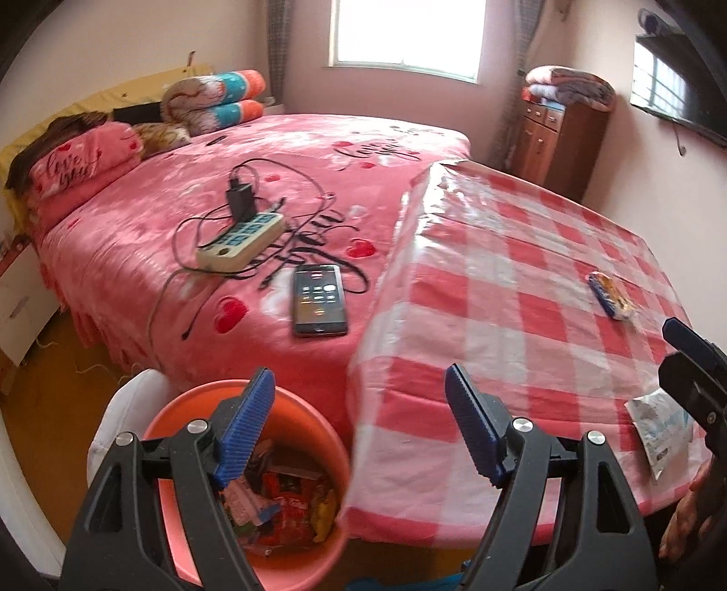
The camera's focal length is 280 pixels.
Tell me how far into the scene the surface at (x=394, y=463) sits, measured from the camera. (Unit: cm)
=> 14.9 cm, roughly.
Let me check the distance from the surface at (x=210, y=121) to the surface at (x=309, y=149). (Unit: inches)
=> 40.2 in
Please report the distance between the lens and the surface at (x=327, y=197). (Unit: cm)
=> Approximately 60.4 cm.
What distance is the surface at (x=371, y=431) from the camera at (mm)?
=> About 163 mm.
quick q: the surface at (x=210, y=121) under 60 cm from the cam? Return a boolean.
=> False
